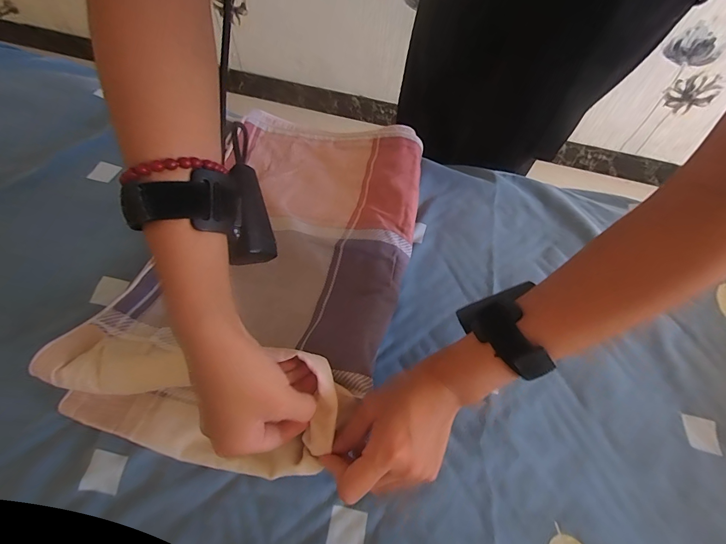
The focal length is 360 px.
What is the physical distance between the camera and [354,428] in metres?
0.267

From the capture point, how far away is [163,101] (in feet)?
0.612

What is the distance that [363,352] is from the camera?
0.312m

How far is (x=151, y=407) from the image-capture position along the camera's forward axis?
0.309 meters

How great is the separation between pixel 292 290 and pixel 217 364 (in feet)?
0.549

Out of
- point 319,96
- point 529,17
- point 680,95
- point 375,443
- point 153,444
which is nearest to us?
point 375,443

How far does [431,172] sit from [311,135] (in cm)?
17.0

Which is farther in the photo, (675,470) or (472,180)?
(472,180)

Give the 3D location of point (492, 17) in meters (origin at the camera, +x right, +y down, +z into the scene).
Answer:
(0.157, -0.308, 0.433)

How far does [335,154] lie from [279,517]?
1.306 feet

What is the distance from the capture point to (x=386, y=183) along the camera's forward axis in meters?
0.424

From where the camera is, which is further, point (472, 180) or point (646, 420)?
point (472, 180)

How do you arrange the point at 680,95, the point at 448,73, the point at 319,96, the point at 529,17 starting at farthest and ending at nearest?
the point at 319,96, the point at 680,95, the point at 448,73, the point at 529,17

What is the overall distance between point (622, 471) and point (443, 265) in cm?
24.8

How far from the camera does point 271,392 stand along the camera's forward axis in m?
0.226

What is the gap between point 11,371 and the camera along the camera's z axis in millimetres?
332

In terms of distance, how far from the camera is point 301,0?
100.4 centimetres

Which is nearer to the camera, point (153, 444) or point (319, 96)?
point (153, 444)

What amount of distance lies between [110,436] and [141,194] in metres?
0.236

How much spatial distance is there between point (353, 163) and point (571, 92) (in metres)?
0.259

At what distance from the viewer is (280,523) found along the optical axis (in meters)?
0.286

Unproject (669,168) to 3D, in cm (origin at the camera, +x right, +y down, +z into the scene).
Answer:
(103.1, -35.0, 120.6)

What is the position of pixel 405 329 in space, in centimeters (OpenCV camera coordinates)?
(4.4, 6.0, 37.1)
